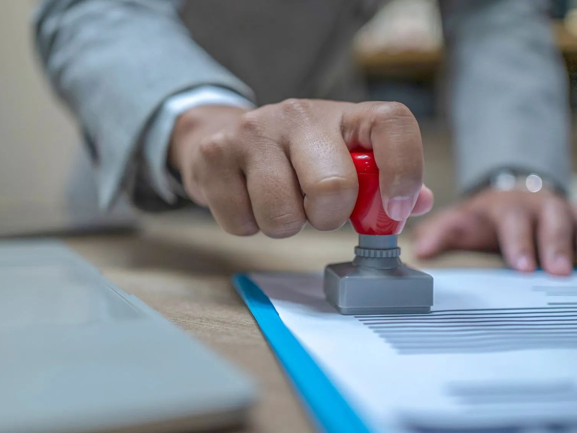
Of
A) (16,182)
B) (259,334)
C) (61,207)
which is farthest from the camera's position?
(16,182)

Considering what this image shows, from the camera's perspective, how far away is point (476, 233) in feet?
2.09

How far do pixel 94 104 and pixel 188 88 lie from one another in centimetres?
11

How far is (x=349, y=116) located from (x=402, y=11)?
1384mm

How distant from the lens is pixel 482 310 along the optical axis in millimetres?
355

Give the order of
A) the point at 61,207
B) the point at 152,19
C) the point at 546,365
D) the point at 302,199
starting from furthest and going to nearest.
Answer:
the point at 61,207 > the point at 152,19 > the point at 302,199 > the point at 546,365

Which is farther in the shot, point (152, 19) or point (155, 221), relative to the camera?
point (155, 221)

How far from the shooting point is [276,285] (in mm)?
426

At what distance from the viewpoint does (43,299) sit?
0.33 m

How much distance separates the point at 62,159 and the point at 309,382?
197 centimetres

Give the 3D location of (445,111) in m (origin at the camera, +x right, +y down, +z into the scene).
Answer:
(0.45, -0.30, 1.62)

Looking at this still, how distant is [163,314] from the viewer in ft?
1.12

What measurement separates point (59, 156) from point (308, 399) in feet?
6.53

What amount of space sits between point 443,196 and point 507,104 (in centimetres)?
81

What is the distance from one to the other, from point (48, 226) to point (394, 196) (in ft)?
1.74

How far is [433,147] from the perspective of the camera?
1.56 meters

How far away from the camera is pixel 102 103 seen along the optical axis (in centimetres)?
55

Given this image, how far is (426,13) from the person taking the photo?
5.25 feet

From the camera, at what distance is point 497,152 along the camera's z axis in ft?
2.32

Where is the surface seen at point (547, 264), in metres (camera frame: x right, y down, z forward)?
(0.24, 0.04, 0.51)

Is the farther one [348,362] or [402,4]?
[402,4]

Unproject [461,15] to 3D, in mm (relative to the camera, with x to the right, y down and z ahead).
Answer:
(280, -325, 906)

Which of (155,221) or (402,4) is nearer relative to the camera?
(155,221)
